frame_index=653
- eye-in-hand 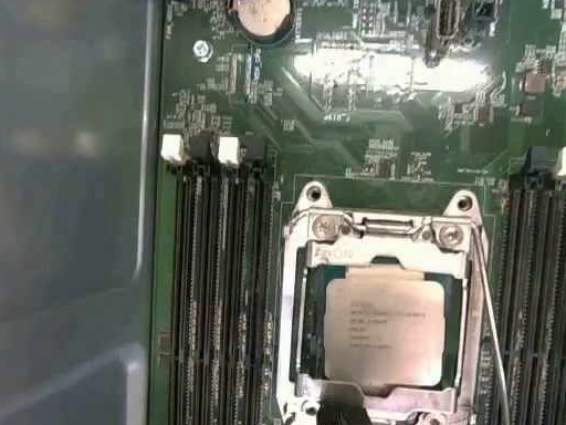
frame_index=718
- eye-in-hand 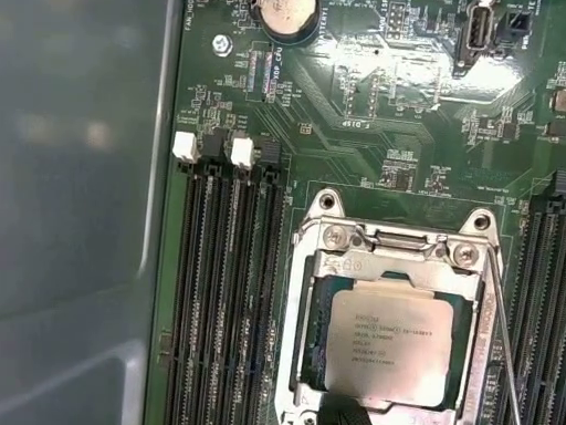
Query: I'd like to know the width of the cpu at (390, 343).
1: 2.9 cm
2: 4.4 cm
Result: 2
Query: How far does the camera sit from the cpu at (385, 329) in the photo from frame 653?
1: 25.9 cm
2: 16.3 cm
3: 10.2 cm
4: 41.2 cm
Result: 2
